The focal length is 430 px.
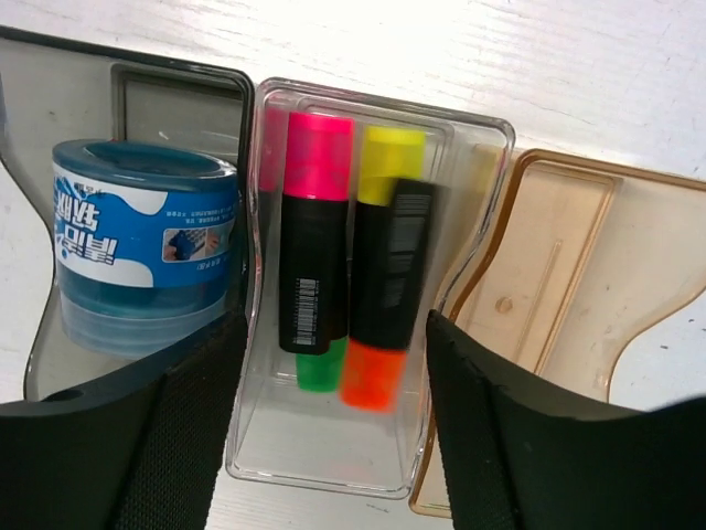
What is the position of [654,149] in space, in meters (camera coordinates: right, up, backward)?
(0.136, 0.055, -0.193)

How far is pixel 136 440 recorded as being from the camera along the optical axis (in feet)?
0.247

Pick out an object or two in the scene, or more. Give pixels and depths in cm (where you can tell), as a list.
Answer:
- dark grey bin (167, 93): 18.6 cm
- clear bin (485, 145)

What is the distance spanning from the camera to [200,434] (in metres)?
0.107

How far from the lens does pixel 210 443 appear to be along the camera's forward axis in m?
0.114

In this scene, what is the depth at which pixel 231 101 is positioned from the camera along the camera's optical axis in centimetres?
18.7

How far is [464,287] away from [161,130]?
0.529 ft

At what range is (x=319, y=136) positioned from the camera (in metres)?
0.164

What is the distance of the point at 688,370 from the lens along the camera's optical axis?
237 mm

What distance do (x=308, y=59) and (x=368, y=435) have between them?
0.204 meters

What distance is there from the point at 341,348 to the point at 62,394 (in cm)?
14.0

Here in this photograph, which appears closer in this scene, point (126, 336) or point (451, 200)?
point (126, 336)

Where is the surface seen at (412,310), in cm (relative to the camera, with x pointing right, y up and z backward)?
(2.6, -1.7, -19.1)

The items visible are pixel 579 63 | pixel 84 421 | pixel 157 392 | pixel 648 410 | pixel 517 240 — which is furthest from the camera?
pixel 648 410

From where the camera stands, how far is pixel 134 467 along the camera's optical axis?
0.075 metres

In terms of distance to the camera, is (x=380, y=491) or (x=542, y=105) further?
(x=380, y=491)

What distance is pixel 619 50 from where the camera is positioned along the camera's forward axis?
178 mm

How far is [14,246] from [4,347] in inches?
2.48
